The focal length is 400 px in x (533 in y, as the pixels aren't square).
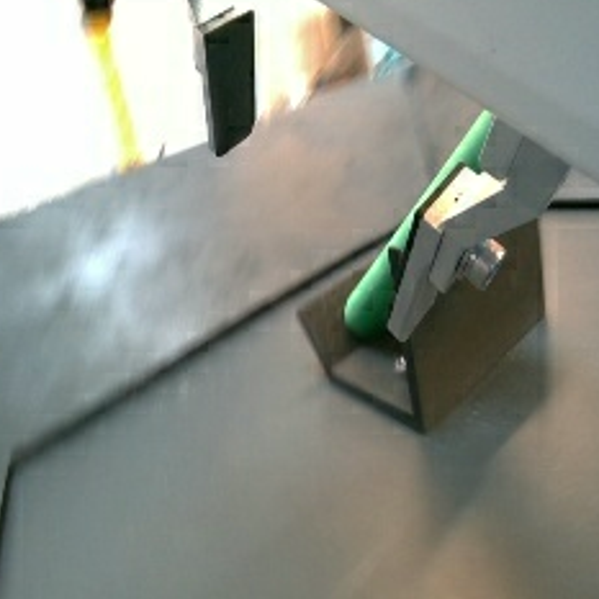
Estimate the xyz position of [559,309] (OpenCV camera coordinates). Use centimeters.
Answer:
(16.6, 0.5, 26.2)

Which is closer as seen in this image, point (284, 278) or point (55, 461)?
point (55, 461)

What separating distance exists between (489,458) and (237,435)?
14.4 centimetres

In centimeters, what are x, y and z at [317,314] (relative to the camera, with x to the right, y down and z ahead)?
(1.2, 0.8, 28.2)

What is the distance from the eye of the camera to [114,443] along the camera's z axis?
29.2 cm

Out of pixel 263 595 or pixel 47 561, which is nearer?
pixel 263 595

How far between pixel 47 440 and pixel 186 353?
0.123m

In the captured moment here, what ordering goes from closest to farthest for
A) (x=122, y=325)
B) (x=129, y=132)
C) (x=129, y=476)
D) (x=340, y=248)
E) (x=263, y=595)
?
(x=263, y=595) < (x=129, y=476) < (x=122, y=325) < (x=340, y=248) < (x=129, y=132)

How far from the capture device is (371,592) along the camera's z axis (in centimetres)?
15.0

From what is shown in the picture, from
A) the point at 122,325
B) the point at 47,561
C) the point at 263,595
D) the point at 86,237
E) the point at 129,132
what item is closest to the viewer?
the point at 263,595

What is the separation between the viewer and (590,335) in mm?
232

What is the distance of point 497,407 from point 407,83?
1.760 ft

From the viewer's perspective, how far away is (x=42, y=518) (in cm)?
24.3

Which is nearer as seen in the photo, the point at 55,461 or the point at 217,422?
the point at 217,422

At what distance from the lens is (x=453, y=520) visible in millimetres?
164

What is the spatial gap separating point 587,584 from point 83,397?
33.8 cm

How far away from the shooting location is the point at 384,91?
62.0cm

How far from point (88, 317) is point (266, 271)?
0.174 metres

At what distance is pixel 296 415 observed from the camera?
0.254m

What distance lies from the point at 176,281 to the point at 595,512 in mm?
344

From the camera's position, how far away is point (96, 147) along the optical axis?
753mm

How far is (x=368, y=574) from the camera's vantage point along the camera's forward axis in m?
0.156

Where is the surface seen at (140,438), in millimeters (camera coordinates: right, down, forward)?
(-115, 75, 286)
